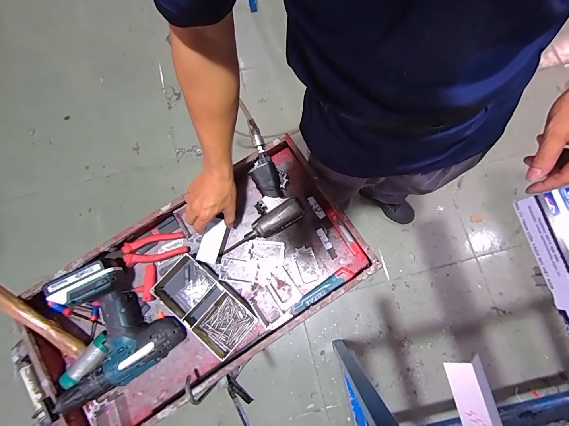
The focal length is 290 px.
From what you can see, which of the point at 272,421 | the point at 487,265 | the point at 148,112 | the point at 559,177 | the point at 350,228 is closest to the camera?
the point at 559,177

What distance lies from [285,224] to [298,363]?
81.1 cm

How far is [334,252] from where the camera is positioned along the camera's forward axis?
62.3cm

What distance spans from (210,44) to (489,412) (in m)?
0.618

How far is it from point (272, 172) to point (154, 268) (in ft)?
1.088

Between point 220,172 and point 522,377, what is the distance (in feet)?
4.693

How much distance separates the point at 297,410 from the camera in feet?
3.678

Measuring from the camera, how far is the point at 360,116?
15.07 inches

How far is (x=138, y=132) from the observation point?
143.5cm

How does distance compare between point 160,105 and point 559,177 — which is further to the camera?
point 160,105

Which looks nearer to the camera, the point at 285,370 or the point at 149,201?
the point at 285,370

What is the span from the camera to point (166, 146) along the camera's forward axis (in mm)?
1416

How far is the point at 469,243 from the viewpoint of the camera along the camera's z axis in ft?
4.103

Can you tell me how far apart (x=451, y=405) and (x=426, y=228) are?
2.281 ft

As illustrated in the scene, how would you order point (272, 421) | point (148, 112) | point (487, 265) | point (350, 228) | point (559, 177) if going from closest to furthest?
1. point (559, 177)
2. point (350, 228)
3. point (272, 421)
4. point (487, 265)
5. point (148, 112)

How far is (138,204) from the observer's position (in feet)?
4.554

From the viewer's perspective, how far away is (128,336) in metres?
0.555

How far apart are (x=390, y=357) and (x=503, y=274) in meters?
0.605

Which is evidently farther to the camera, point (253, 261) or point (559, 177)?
point (253, 261)

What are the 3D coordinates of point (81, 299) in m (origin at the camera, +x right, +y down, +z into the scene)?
(-0.374, 0.161, 0.545)

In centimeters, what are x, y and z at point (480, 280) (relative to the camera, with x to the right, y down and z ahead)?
(85.0, 29.0, 121.0)

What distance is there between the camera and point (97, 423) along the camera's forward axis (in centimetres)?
56.9

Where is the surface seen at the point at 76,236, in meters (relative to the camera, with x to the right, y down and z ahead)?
(-0.923, 0.106, 1.315)
